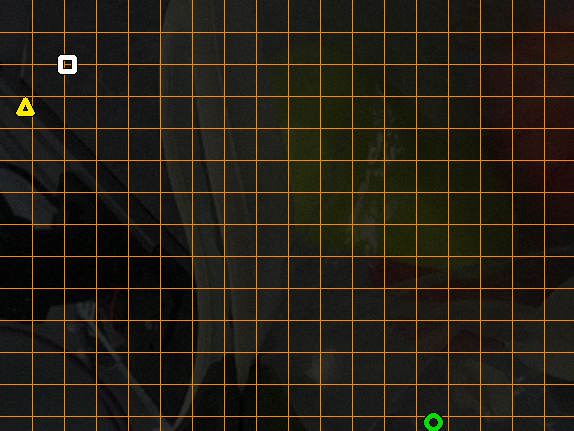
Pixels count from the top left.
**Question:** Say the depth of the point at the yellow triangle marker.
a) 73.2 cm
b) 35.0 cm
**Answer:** a) 73.2 cm

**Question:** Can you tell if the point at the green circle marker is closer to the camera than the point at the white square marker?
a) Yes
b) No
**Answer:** a) Yes

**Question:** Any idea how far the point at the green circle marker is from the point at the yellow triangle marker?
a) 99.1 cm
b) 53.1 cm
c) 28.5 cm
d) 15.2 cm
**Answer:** b) 53.1 cm

